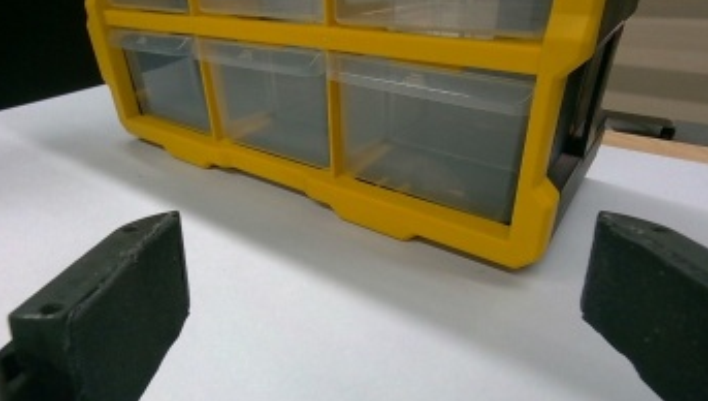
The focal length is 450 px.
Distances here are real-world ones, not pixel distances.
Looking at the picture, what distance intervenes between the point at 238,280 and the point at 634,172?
29.6 cm

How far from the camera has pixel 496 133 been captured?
22.5 centimetres

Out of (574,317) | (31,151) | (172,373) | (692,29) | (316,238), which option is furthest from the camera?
(692,29)

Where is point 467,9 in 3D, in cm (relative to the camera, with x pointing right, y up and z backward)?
(5.2, 8.7, -20.6)

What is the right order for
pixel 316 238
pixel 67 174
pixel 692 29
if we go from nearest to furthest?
pixel 316 238 → pixel 67 174 → pixel 692 29

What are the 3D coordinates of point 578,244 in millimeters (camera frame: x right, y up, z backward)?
(131, -26, -264)

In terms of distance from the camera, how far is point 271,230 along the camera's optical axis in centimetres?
28.9

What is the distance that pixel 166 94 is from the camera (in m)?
0.39

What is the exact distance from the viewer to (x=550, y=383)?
18.4 cm

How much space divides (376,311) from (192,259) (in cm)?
11.7

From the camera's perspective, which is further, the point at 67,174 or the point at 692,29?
the point at 692,29

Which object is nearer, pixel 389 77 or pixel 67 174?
pixel 389 77

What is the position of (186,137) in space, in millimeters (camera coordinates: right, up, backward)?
(-140, 53, -371)

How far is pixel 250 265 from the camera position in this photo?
0.26 metres

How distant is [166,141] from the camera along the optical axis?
388mm

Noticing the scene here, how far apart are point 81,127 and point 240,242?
313 mm

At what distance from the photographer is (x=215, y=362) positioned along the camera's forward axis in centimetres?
19.9

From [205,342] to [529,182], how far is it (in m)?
0.17

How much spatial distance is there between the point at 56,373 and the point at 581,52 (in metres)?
0.19

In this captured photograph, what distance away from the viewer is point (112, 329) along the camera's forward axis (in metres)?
0.07

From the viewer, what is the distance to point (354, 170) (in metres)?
0.29

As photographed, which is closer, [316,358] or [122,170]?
[316,358]

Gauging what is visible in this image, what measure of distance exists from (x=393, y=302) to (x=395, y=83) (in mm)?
112
